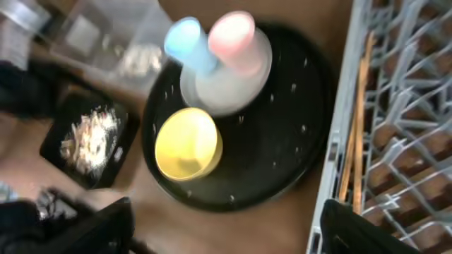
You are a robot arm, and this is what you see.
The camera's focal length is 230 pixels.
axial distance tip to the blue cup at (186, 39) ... 370mm
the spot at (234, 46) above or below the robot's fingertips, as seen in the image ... above
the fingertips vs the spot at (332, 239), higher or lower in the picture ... higher
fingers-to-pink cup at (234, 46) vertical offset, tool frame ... up by 37mm
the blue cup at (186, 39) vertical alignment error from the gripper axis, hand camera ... up by 43mm
